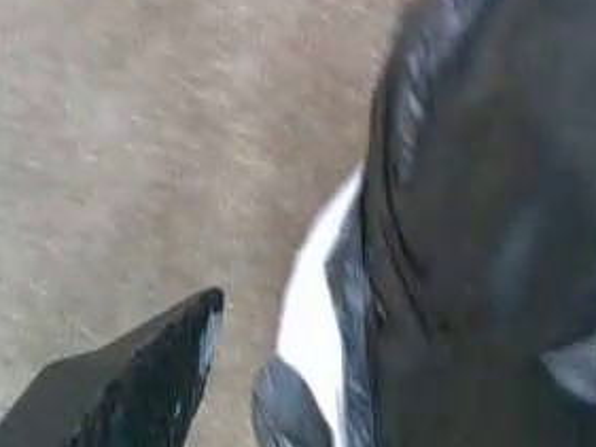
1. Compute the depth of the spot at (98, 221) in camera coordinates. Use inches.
Maybe 15 inches.
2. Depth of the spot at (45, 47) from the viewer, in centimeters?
About 38 centimeters.
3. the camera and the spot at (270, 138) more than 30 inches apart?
no
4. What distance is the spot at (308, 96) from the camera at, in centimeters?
It's roughly 42 centimeters from the lens.
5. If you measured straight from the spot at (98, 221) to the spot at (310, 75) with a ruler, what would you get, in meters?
They're about 0.14 meters apart.
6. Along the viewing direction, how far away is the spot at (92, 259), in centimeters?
Approximately 37 centimeters.
